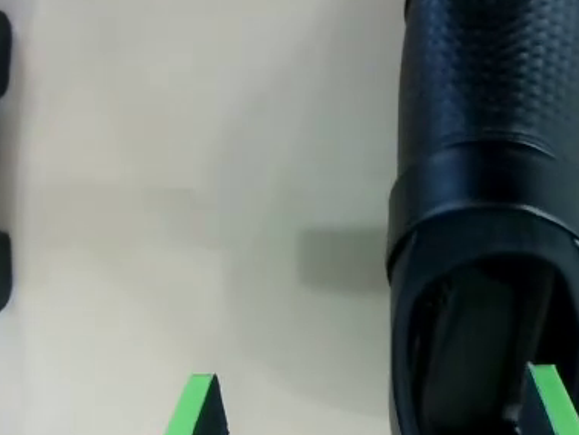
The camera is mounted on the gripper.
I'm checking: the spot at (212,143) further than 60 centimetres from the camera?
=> nope
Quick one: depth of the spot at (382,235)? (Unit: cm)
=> Maybe 24.5 centimetres.
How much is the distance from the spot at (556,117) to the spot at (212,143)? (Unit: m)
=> It comes to 0.154 metres.
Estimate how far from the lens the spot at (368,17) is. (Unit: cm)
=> The depth is 22.8 centimetres.
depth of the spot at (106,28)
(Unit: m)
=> The camera is 0.259 metres from the spot at (106,28).
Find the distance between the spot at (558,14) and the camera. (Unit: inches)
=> The spot at (558,14) sits about 6.7 inches away.
